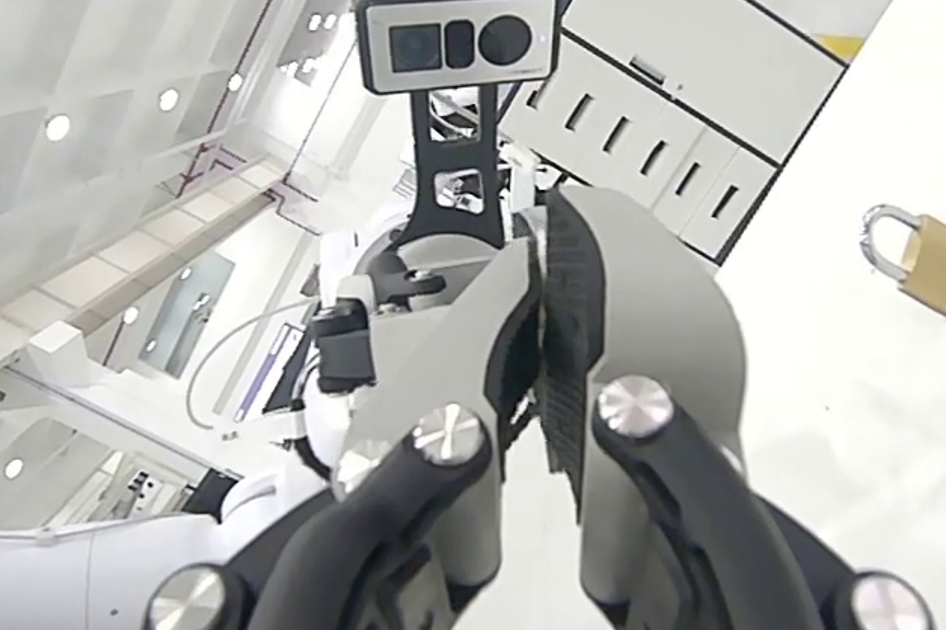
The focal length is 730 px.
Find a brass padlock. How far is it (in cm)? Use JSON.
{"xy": [936, 264], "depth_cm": 37.2}
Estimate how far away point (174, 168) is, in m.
6.210
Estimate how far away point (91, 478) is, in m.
5.447
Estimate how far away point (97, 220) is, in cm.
556.1
